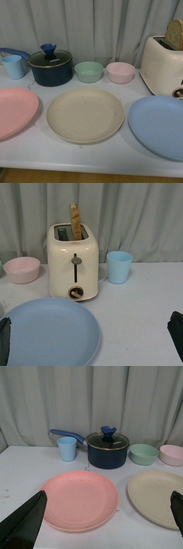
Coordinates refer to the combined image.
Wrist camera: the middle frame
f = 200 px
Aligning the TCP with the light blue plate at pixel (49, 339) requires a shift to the left.
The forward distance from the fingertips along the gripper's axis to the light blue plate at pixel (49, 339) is 21 cm.
